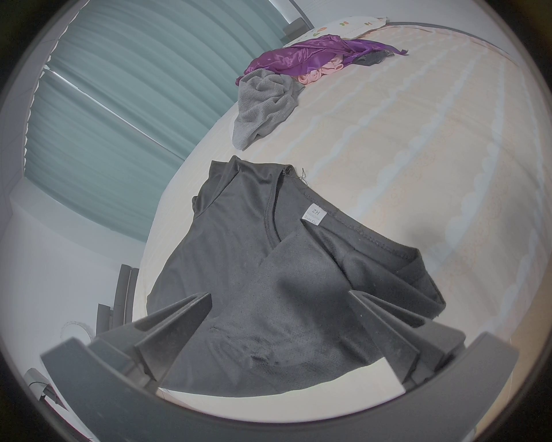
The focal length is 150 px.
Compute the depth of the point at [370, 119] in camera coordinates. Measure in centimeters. 15.4
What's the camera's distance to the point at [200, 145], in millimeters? 864
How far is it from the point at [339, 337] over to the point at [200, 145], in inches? 44.1
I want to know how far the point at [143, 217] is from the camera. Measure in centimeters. 166.2
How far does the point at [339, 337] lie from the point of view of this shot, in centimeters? 8.8
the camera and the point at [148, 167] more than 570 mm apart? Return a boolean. True
